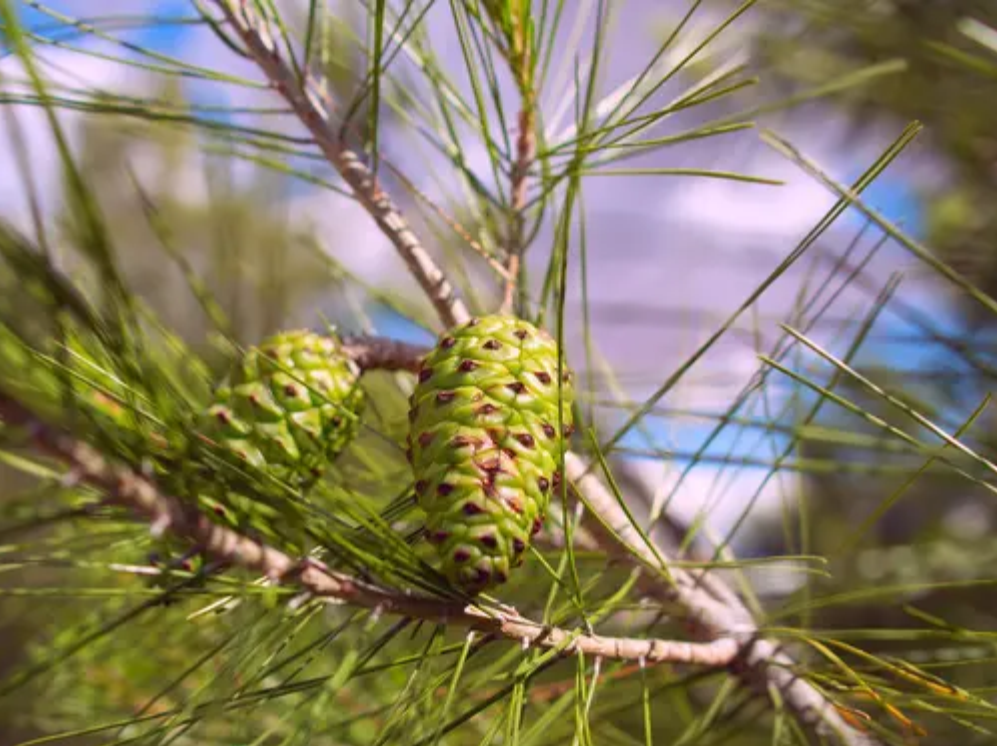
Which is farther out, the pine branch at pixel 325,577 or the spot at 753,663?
The spot at 753,663.
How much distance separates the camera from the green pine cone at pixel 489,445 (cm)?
30.4 cm.
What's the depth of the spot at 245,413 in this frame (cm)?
33.6 cm.
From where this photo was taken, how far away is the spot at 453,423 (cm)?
30.8 cm.
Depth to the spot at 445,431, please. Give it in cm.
30.7 cm.
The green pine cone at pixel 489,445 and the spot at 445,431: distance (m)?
0.011 m.
